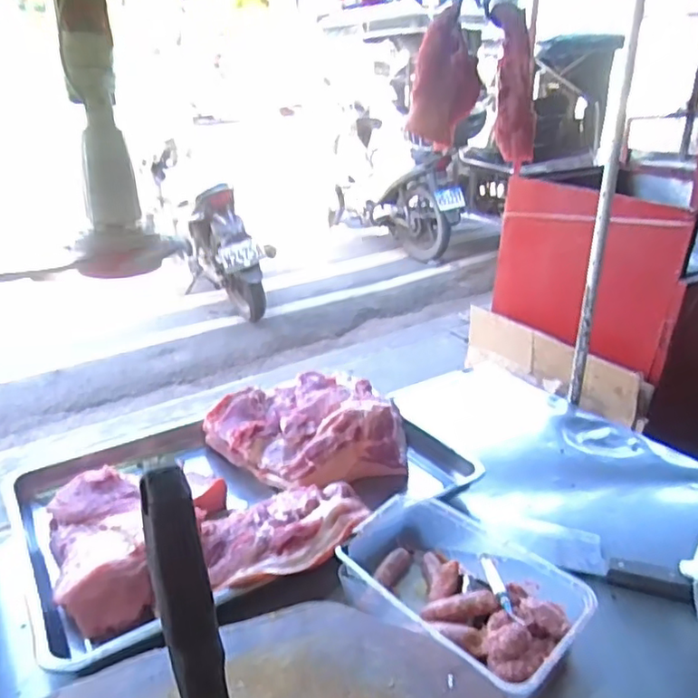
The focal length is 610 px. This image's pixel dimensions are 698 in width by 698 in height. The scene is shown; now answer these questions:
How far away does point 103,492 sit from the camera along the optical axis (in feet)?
2.59

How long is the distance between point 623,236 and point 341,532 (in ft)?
4.59

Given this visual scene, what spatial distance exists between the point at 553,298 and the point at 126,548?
161.2 cm

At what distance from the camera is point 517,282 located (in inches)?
81.27

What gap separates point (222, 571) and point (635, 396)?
4.271ft

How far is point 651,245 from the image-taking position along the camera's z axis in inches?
65.94

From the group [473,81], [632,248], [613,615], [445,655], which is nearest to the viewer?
[445,655]

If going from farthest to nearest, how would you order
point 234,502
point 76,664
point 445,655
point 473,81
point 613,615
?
point 234,502 → point 473,81 → point 613,615 → point 76,664 → point 445,655

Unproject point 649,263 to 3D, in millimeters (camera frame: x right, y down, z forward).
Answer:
(836, -236, 1695)

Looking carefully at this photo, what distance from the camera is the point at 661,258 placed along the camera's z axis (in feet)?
5.46

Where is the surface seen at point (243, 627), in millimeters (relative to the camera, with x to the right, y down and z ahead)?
(-99, 263, 568)

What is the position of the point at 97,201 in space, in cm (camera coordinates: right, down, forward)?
(-22.9, -13.4, 55.6)

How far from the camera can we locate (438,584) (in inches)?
26.23

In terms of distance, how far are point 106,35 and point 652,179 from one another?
6.390 ft

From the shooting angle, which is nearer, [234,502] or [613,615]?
[613,615]

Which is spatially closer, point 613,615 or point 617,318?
point 613,615

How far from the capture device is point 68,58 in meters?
0.51

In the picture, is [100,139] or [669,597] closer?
[100,139]

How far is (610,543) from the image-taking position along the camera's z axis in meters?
0.76

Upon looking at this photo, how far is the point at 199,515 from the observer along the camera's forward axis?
741 millimetres

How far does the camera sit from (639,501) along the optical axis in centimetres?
87.4

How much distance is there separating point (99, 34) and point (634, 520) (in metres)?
0.84

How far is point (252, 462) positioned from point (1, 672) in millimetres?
381
